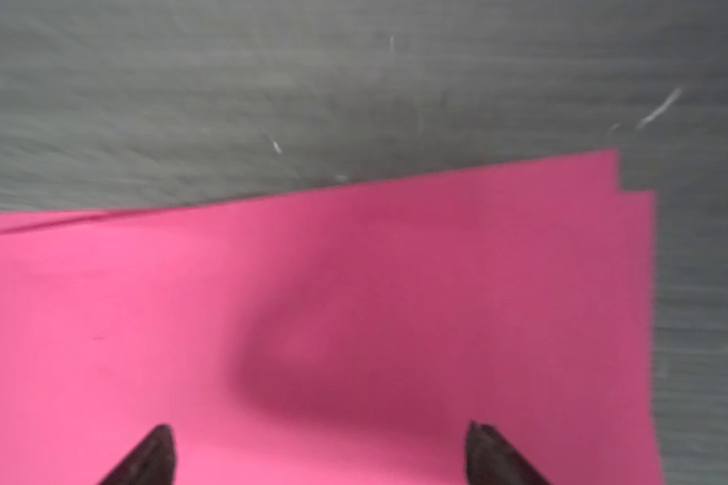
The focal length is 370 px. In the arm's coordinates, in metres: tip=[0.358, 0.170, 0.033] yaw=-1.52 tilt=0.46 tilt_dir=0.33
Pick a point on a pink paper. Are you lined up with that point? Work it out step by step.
Pink paper: pixel (312, 327)
Spot straight below the gripper: (344, 402)
Error right in the image ≈ -0.010 m
Error up in the image ≈ 0.022 m
Image right, in the arm's axes = (cos(yaw), sin(yaw)) = (cos(-1.52), sin(-1.52)) = (0.051, -0.999)
Image up, in the arm's axes = (-sin(yaw), cos(yaw)) = (0.999, 0.051)
Move = error right × image right + error up × image up = -0.010 × (0.051, -0.999) + 0.022 × (0.999, 0.051) = (0.021, 0.011) m
Goal = tip + move = (0.358, 0.170) + (0.021, 0.011) = (0.379, 0.181) m
Length of the move = √(0.021² + 0.011²) = 0.024 m
Lined up (within 0.02 m)? 0.024 ≥ 0.02, so no
